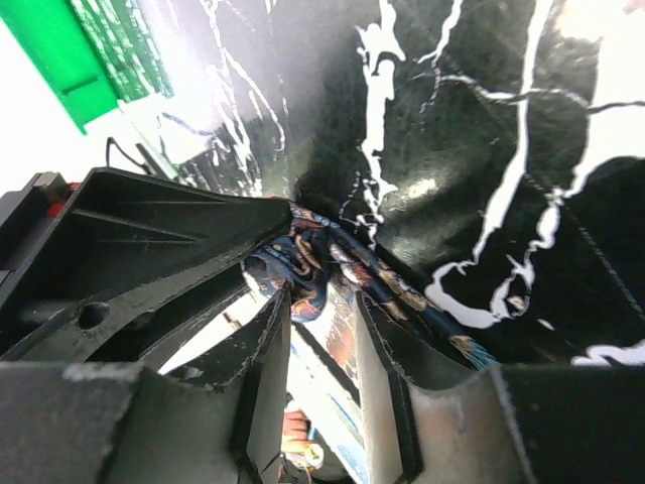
(1) So how much further back is point column 272, row 214 than point column 577, row 281, then (millimeters)? Roughly is fine. Reply in plain English.
Solution: 88 millimetres more distance.
(2) Estimate how far point column 503, row 291 lies from point column 272, row 214 in the physical scene. Use millimeters. Roughly is fine. Reply in plain English.
Solution: That's roughly 96 millimetres.
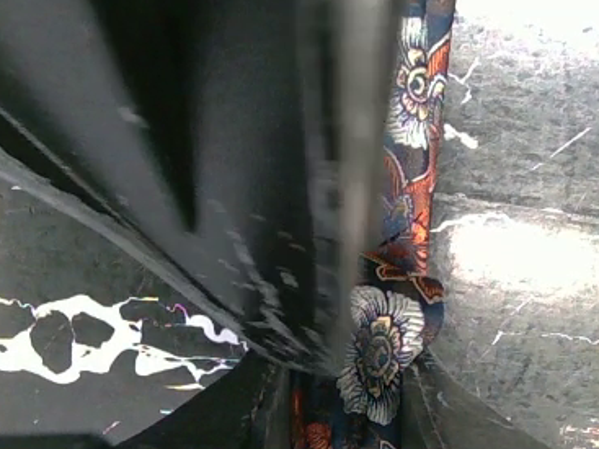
(3) So how much further back is point column 389, row 431 than point column 208, row 244, then (millimeters)? Roughly is fine. Reply in plain English.
Solution: 33 millimetres more distance.
(4) Estimate how far point column 219, row 118 lies from point column 418, row 59 in the physical scene. Use millimeters. Roughly is fine. Reply in plain English.
Solution: That's roughly 61 millimetres.
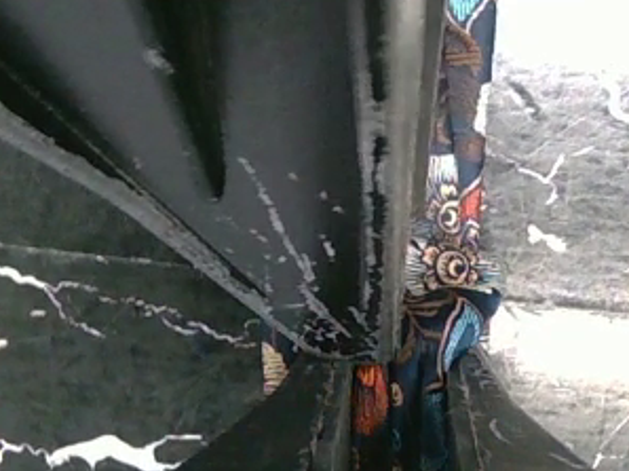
(5) Estimate how far point column 123, row 15 lies from point column 340, row 383 in the physical scene. Use millimeters. Roughly is fine. Reply in plain English.
Solution: That's roughly 61 millimetres.
